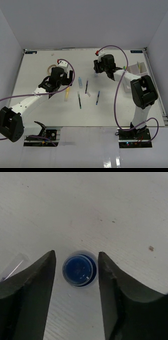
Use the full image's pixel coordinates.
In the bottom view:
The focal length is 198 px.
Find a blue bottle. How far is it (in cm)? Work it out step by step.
Position in the image: (79, 269)
Edge pixels: (62, 269), (97, 269)
Size in the image = 97 - 62 = 35 px
Physical size: about 2.4 cm
Depth = focal length * physical size / size in the image = 198 * 2.4 / 35 = 13.6 cm
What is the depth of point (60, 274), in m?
0.23
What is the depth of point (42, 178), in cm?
25.5
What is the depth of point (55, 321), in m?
0.23
